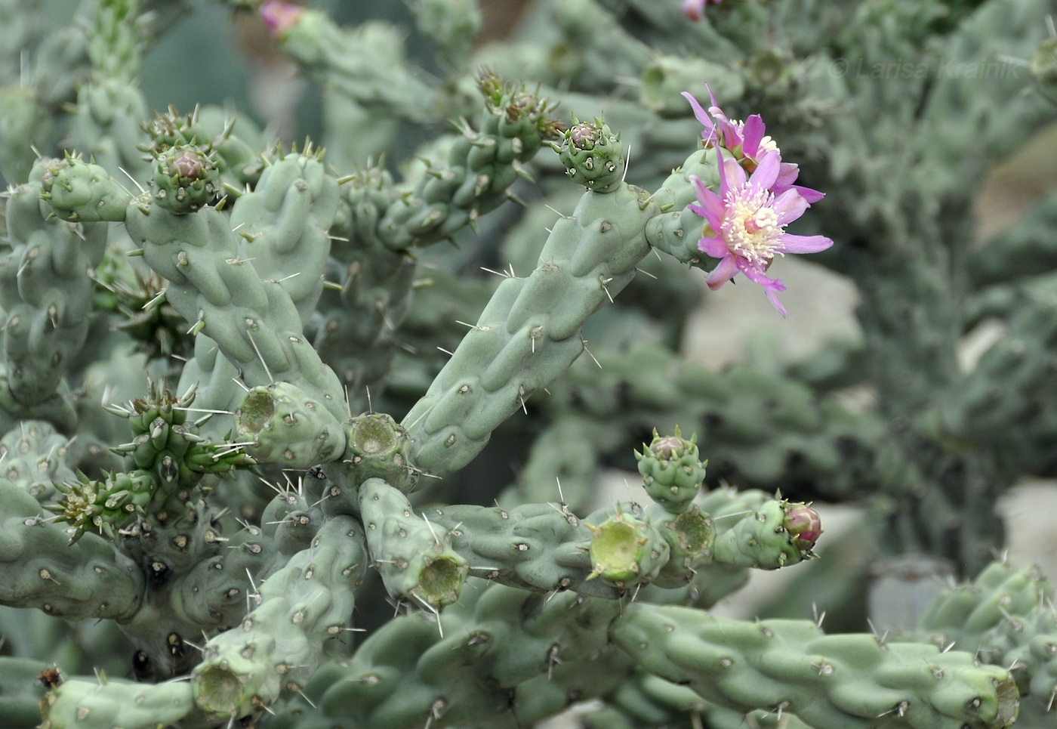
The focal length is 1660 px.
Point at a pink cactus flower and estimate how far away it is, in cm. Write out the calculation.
Location: (750, 224)
Edges: (734, 159), (782, 316)
Apparent size = √((782 − 734)² + (316 − 159)²) = 164 px
Real size ≈ 5.5 cm
Depth = focal length × real size / apparent size = 1660 × 5.5 / 164 = 55.7 cm
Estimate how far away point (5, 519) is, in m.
0.60
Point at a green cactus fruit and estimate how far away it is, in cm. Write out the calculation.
Location: (409, 548)
Edges: (362, 485), (451, 602)
Apparent size = √((451 − 362)² + (602 − 485)²) = 147 px
Real size ≈ 4.7 cm
Depth = focal length × real size / apparent size = 1660 × 4.7 / 147 = 53.1 cm
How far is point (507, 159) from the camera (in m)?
0.67
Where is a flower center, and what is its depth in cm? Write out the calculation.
Location: (752, 224)
Edges: (743, 186), (761, 264)
Apparent size = √((761 − 743)² + (264 − 186)²) = 80 px
Real size ≈ 2.7 cm
Depth = focal length × real size / apparent size = 1660 × 2.7 / 80 = 56.0 cm
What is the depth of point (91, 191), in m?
0.57
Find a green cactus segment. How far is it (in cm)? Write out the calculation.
Location: (530, 329)
Edges: (417, 467), (642, 192)
Apparent size = √((642 − 417)² + (467 − 192)²) = 355 px
Real size ≈ 12.4 cm
Depth = focal length × real size / apparent size = 1660 × 12.4 / 355 = 58.0 cm
